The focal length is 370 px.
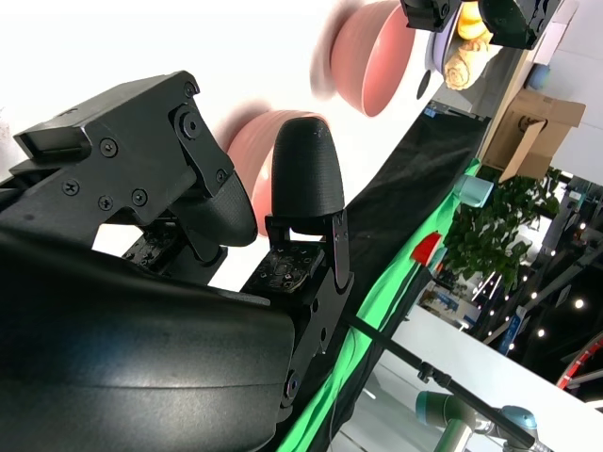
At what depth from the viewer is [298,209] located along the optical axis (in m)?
0.129

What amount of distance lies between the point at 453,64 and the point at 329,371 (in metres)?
0.701

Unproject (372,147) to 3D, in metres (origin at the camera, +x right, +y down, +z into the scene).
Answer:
(0.117, -0.138, 0.632)

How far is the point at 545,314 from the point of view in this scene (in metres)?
4.407

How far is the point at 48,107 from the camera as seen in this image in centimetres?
18.9

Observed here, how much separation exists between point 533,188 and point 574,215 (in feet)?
6.472

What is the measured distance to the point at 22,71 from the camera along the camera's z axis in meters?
0.173

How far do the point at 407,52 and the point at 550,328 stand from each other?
5174 millimetres

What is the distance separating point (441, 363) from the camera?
169.5 cm

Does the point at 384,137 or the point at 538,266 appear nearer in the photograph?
the point at 384,137

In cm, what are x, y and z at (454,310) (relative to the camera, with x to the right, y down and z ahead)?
(182.8, 99.0, 449.0)

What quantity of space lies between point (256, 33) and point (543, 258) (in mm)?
5045

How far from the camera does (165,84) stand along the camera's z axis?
84 millimetres

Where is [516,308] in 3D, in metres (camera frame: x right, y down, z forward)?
(2.650, 0.993, 4.586)

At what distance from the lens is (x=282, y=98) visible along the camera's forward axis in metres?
0.362

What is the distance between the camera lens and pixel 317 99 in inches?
16.49

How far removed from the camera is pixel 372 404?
1741 mm

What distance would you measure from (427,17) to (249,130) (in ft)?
0.516

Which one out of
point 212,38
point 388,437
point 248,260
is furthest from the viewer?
point 388,437

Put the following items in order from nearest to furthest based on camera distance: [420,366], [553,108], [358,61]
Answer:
[358,61]
[420,366]
[553,108]

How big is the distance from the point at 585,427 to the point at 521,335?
3560mm

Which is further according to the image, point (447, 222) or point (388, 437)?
point (388, 437)
